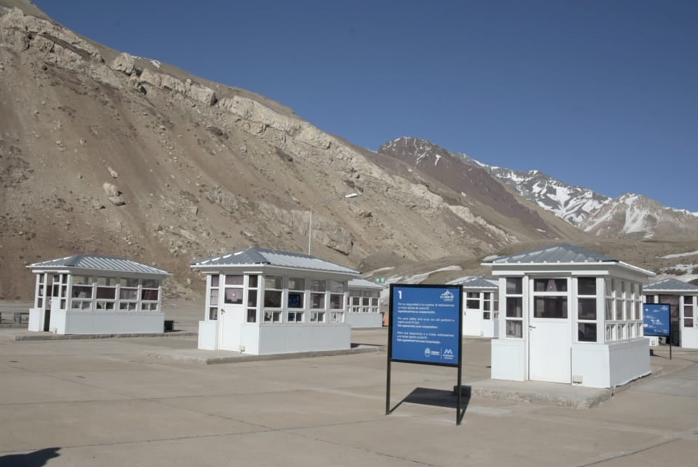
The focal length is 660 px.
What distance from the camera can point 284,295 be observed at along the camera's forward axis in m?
20.2

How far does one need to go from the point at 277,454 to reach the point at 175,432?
171cm

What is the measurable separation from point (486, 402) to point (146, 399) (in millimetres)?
6132

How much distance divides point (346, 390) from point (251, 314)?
6579mm

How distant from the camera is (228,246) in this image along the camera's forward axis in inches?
2752

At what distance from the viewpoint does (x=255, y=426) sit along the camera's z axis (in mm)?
9274

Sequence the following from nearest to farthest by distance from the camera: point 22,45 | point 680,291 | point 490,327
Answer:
point 680,291
point 490,327
point 22,45

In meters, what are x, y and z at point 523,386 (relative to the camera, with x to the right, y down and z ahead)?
(3.44, 3.02, 13.15)

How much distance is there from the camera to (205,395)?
39.3 feet

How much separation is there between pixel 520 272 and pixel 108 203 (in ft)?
188

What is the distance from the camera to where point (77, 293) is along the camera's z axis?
79.3 feet

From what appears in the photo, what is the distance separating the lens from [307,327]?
21143mm

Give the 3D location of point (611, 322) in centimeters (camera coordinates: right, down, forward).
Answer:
(537, 183, 1367)

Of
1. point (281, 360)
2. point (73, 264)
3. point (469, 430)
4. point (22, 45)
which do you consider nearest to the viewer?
point (469, 430)

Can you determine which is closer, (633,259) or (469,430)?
(469,430)

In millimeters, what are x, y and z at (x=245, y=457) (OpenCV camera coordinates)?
(-1174, 2531, 7470)

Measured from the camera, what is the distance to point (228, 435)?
859 cm

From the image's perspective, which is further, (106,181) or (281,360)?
(106,181)

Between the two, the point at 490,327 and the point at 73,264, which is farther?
the point at 490,327

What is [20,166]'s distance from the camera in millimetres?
60964

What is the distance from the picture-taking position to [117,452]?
7360 millimetres

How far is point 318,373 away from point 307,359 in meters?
3.87

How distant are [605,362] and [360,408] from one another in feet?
17.2
